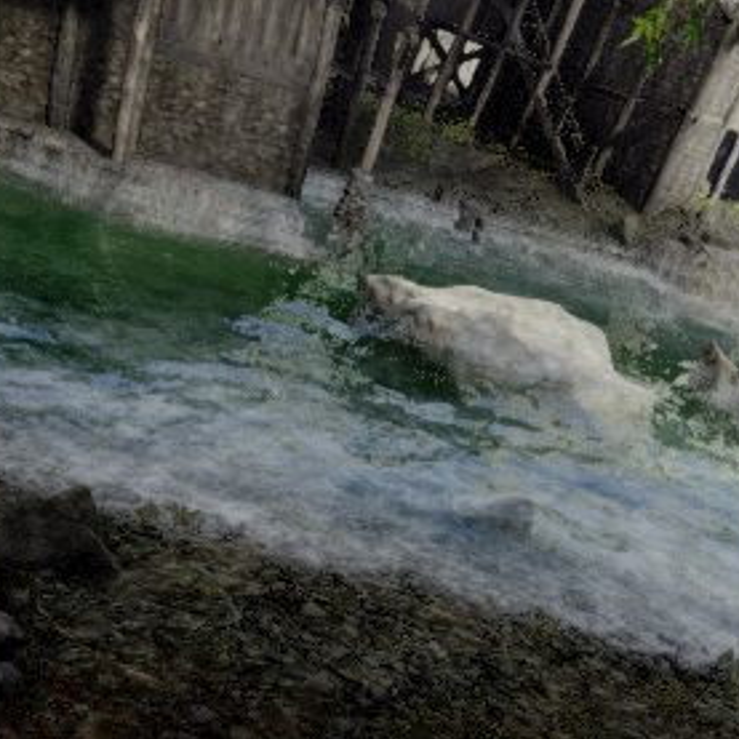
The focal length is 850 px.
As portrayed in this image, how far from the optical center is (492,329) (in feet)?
62.6

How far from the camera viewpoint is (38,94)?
25.3 meters

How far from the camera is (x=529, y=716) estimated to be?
724cm

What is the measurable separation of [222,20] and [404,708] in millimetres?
22747

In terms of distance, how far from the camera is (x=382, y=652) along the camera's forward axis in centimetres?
765

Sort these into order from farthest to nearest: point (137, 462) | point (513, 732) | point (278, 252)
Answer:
point (278, 252) → point (137, 462) → point (513, 732)

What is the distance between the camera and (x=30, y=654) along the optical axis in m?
5.86

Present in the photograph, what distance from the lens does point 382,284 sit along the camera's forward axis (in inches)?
790

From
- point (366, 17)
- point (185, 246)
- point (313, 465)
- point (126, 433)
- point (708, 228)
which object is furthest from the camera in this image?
point (708, 228)

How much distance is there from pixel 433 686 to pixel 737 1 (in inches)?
1301

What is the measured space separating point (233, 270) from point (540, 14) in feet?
74.9

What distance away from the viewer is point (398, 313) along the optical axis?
19.1m

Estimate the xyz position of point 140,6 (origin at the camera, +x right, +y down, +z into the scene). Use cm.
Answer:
(-584, -871, 2299)

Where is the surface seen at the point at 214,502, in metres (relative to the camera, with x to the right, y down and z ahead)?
(-1.94, 1.68, 10.41)

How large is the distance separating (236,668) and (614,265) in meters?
27.7

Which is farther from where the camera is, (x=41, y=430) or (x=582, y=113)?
(x=582, y=113)

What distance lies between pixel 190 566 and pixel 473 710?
3.15 metres

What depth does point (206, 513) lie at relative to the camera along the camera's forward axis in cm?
997

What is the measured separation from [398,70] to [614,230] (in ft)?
41.9

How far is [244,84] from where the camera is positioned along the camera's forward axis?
26205 millimetres

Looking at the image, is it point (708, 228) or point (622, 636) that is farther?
point (708, 228)

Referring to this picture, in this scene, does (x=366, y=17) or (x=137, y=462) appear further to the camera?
(x=366, y=17)

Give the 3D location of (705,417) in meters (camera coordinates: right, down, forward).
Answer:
(7.71, 1.34, 21.26)
